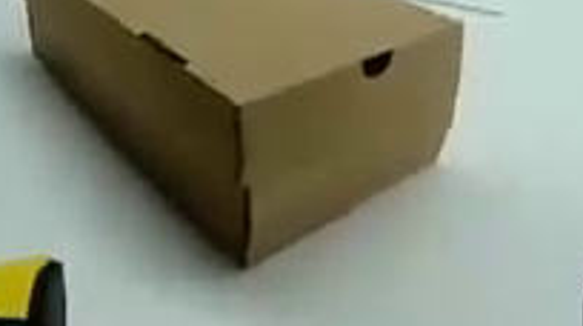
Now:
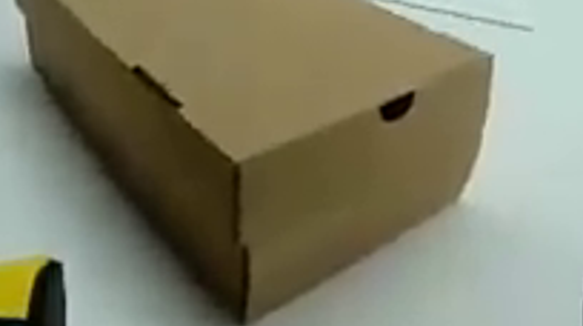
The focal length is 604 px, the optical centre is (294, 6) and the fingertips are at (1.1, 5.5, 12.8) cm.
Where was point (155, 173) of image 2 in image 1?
[157, 130]
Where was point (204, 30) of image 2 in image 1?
[201, 3]
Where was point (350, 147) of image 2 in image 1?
[334, 99]
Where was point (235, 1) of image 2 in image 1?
out of view
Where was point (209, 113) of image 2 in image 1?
[210, 68]
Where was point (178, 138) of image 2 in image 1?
[182, 93]
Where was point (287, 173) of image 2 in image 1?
[280, 119]
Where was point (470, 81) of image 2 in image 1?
[443, 47]
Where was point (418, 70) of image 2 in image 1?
[396, 35]
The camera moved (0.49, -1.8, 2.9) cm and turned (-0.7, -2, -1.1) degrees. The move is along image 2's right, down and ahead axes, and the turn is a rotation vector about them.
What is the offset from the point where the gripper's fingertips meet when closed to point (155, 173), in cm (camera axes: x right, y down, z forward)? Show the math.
Match in image 1: (157, 130)
Lens distortion: small
Corrected for the turn = (157, 130) rotated by (0.7, 2, 1.1) degrees = (177, 119)
Parallax in y = 119 - 173 = -54 px
Pixels from centre = 119 - 6 = 113 px
Depth = (focal length * move down - pixels from centre * move ahead) / parallax = (604 * (-1.8) - 113 * 2.9) / (-54) = (-1087.2 - 327.7) / (-54) = -1414.9 / (-54) = 26.2 cm
Right of the camera ~ -6.3 cm
Down from the camera ~ 7.6 cm
Offset = (right, down, depth) - fingertips = (-6.3, 7.6, 26.2) - (1.1, 5.5, 12.8) = (-7.4, 2.1, 13.4) cm
Between the fingers? no
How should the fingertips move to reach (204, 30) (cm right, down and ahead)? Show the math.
Match in image 1: (201, 3)
Lens distortion: small
Corrected for the turn = (201, 3) rotated by (0.7, 2, 1.1) degrees = (223, -6)
Parallax in y = -6 - 30 = -36 px
Pixels from centre = -6 - 6 = -12 px
Depth = (focal length * move down - pixels from centre * move ahead) / parallax = (604 * (-1.8) - (-12) * 2.9) / (-36) = (-1087.2 - (-34.8)) / (-36) = -1052.4 / (-36) = 29.2 cm
Right of the camera = (x - centre x) * depth / focal length = (204 - 294) * 29.2 / 604 = -4.4 cm
Down from the camera = (y - centre y) * depth / focal length = (30 - 6) * 29.2 / 604 = 1.2 cm
Offset = (right, down, depth) - fingertips = (-4.4, 1.2, 29.2) - (1.1, 5.5, 12.8) = (-5.5, -4.3, 16.4) cm
Between the fingers? no
